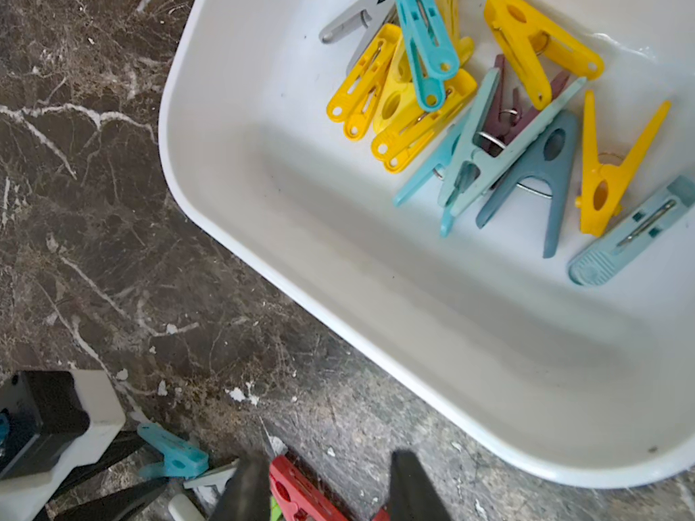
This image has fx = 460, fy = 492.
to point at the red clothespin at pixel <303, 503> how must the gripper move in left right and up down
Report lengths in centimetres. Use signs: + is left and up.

+1.4, -14.9

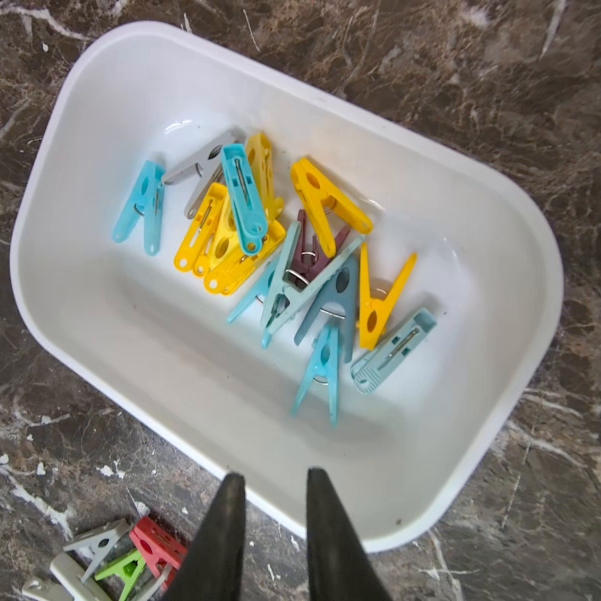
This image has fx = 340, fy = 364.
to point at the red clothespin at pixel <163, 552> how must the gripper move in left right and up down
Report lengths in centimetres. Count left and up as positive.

+7.7, -16.1

